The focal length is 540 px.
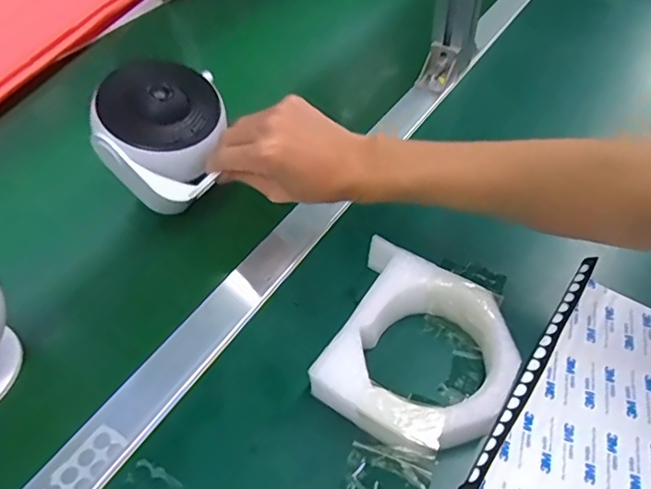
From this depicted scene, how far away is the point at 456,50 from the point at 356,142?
26.4 cm

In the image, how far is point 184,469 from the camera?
352mm

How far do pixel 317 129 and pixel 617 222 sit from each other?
0.221 m

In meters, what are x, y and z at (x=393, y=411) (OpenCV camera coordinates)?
(0.043, 0.103, 0.334)

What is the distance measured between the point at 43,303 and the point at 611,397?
104.8 cm

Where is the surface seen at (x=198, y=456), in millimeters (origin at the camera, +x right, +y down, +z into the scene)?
(-81, 136, 355)

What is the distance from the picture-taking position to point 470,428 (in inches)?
13.05

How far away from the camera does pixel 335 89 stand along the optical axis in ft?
6.283

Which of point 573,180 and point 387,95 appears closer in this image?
point 573,180

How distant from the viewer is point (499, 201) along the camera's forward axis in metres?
0.379

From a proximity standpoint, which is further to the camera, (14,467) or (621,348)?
(14,467)

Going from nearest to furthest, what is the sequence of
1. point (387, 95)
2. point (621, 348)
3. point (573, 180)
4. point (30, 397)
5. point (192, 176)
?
1. point (573, 180)
2. point (621, 348)
3. point (192, 176)
4. point (30, 397)
5. point (387, 95)

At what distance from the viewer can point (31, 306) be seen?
3.583ft

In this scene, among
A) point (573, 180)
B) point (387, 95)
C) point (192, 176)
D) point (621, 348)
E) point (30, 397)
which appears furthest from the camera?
point (387, 95)

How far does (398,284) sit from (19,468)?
135.5cm

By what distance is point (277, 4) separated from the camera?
5.660 ft

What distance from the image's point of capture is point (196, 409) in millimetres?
371

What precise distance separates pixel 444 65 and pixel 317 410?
423 millimetres

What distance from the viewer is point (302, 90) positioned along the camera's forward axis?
187.3cm

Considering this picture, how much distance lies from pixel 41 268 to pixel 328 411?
902 millimetres

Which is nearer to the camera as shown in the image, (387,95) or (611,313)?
(611,313)

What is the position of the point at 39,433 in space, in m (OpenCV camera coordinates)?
(-0.696, 0.460, 1.367)

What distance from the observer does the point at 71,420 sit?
52.74 inches
